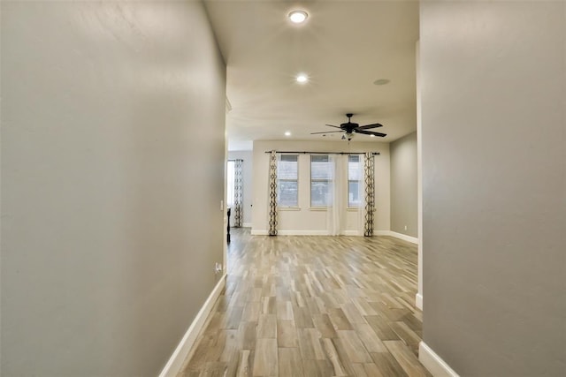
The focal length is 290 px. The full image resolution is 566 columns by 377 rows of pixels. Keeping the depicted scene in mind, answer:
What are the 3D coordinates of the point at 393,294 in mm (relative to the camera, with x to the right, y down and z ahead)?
(1245, 1190, 3230)

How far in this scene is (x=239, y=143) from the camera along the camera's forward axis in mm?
8859

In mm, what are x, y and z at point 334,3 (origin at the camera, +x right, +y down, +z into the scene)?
(419, -1503, 2330)

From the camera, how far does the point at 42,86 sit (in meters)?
0.72

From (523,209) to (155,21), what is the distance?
6.04ft

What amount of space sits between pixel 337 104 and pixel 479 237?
13.1 feet

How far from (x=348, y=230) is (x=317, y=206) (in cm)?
111

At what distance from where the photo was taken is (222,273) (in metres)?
3.50

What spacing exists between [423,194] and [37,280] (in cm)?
194

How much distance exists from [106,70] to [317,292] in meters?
2.95

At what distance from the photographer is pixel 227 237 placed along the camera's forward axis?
7.11 metres

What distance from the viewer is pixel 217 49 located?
295 centimetres

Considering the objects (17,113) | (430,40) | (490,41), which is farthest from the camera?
(430,40)

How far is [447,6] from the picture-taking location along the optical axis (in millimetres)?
1642

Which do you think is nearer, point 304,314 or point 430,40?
point 430,40

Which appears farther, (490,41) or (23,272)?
(490,41)

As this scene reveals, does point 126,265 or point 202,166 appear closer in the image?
point 126,265

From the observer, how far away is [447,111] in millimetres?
1615

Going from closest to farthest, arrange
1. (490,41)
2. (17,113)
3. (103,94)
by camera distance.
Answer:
(17,113)
(103,94)
(490,41)

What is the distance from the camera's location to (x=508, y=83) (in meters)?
1.19

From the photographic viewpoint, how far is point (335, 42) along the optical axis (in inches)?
116

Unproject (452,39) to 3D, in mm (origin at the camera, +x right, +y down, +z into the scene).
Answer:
(931, -822, 1584)

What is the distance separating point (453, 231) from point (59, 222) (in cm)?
172
